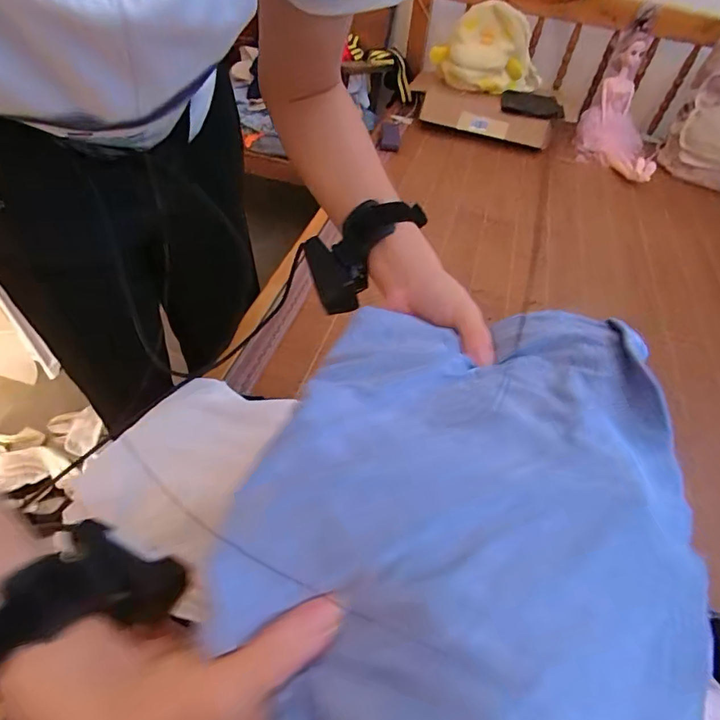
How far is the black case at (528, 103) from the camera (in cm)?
126.6
